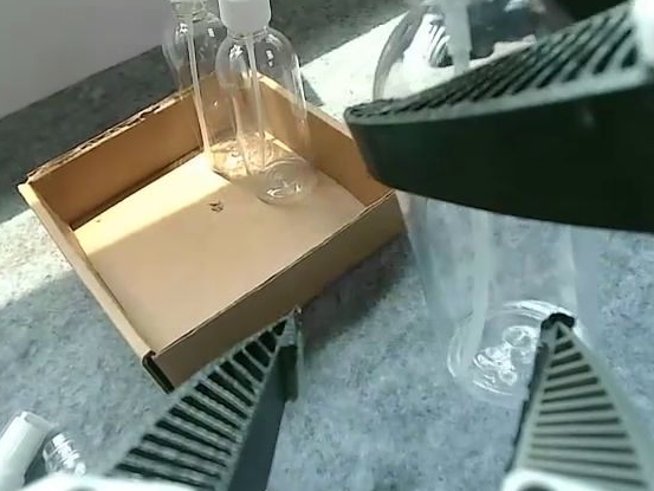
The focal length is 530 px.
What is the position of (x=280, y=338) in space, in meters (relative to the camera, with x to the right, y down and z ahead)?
(-0.011, 0.022, 0.123)

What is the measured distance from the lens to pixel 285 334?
0.410 ft

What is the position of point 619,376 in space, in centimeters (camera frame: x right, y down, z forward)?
(12.4, 5.6, 23.0)

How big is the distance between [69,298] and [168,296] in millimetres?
58

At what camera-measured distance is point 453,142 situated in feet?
0.255

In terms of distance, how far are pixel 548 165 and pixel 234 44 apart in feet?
0.692

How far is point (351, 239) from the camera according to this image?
0.258 m

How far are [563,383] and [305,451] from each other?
0.150 meters

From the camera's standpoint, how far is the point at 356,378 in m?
0.242

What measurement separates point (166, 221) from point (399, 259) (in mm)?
140

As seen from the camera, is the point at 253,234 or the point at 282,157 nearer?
the point at 253,234

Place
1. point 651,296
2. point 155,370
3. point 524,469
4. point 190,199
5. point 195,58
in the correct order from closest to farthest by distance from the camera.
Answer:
point 524,469 < point 155,370 < point 651,296 < point 195,58 < point 190,199

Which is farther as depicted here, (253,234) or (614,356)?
(253,234)

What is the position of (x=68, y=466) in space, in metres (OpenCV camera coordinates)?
(-0.112, 0.096, 0.228)

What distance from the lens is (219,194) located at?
0.326 metres

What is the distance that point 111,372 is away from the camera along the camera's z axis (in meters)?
0.258

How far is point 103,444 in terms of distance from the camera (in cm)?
23.6

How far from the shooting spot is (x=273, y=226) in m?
0.305

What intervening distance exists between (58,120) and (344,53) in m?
0.221

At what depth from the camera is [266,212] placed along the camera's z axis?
31.2 cm

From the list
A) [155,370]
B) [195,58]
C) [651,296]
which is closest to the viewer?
[155,370]

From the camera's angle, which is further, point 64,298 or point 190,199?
point 190,199
